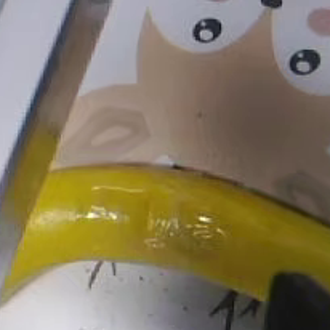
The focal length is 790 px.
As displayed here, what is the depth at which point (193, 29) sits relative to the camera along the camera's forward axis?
1.042 ft

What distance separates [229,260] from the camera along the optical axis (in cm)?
27.8

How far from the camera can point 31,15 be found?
0.33 metres

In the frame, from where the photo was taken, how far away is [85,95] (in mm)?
319

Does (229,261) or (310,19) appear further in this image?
(310,19)

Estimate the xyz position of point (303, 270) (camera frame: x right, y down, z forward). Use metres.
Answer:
(0.045, 0.035, 0.274)

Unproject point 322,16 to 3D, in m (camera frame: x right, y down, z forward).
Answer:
(0.061, -0.058, 0.314)

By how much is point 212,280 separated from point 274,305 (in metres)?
0.17

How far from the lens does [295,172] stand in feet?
1.01

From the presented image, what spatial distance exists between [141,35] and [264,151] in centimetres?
6.7

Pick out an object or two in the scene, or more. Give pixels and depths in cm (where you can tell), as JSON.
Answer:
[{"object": "thin blade", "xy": [66, 85]}, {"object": "banana", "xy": [193, 236], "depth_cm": 27.8}]

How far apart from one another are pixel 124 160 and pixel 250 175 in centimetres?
4.9

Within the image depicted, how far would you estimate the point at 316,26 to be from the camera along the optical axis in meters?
0.31

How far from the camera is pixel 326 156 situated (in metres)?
0.31

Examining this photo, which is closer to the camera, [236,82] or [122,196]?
[122,196]

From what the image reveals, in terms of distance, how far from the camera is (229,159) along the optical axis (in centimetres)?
31.1
